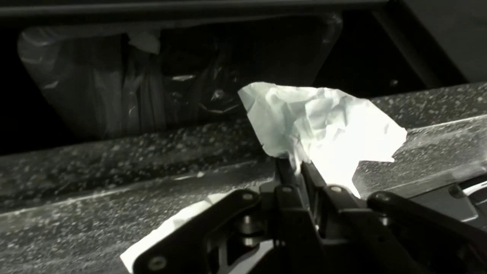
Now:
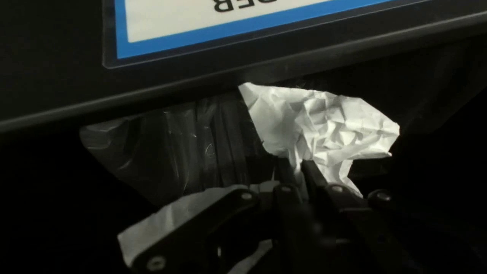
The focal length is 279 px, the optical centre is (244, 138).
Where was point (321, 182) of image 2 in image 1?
on the gripper
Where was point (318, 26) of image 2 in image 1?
out of view
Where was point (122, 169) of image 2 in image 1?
[49, 88]
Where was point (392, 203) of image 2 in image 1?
on the gripper
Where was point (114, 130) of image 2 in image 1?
[46, 48]
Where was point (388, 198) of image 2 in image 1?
on the gripper
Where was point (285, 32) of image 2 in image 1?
out of view
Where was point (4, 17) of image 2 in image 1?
out of view
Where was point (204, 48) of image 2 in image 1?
out of view
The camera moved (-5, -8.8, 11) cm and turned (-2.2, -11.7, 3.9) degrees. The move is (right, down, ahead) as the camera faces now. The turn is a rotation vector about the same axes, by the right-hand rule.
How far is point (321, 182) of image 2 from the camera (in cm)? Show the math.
Match in image 1: it moves with the camera, so can't triangulate
Depth ≈ 13.8 cm
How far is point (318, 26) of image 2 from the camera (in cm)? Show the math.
Match in image 1: out of view, so can't triangulate
Depth ≈ 16.4 cm
